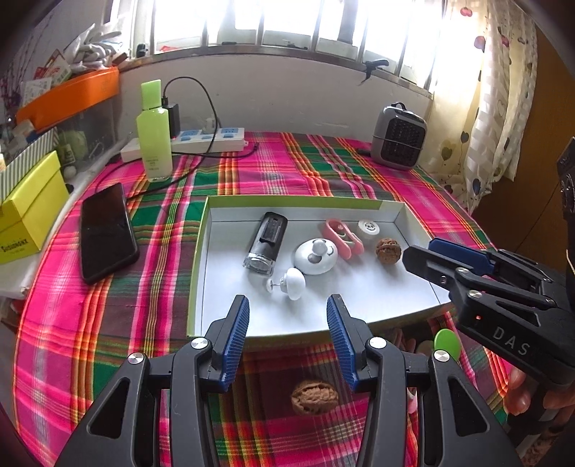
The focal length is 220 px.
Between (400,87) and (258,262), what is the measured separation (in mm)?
690

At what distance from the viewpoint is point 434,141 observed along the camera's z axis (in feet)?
1.85

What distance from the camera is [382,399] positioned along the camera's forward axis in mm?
49

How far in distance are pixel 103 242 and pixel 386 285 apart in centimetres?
30.7

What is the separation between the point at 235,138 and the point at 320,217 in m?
0.23

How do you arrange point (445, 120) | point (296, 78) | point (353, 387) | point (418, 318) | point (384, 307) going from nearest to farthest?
1. point (353, 387)
2. point (418, 318)
3. point (384, 307)
4. point (296, 78)
5. point (445, 120)

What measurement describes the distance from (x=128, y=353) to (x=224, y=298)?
98 millimetres

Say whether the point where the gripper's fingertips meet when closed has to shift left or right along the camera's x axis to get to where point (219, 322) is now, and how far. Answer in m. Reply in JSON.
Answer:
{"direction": "left", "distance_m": 0.031}

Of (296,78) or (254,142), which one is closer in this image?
(254,142)

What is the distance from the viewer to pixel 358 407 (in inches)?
4.91

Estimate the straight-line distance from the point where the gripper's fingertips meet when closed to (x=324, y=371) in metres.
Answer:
0.07

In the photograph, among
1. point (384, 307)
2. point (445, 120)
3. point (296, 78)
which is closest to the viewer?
point (384, 307)

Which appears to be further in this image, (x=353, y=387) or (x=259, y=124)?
(x=259, y=124)

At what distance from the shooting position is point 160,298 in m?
0.16

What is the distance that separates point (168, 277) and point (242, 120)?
1.576 ft

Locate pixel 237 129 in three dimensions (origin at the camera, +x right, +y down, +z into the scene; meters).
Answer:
(-0.101, -0.231, 0.396)

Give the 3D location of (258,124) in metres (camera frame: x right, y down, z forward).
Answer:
(-0.078, -0.319, 0.522)

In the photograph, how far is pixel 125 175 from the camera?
29.8 centimetres

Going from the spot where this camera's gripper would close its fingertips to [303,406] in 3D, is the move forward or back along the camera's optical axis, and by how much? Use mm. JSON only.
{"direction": "back", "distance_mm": 22}

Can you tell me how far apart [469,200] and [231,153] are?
0.65m

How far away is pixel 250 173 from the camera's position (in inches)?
12.28

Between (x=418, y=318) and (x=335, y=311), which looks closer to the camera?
(x=335, y=311)

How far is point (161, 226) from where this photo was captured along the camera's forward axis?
223 millimetres

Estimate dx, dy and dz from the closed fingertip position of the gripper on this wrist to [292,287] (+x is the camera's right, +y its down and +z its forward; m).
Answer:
(0.004, -0.002, 0.039)

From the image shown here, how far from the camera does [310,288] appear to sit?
7.63 inches

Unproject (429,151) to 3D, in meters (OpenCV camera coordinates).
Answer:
(0.488, -0.319, 0.597)

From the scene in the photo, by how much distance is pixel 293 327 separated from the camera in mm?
166
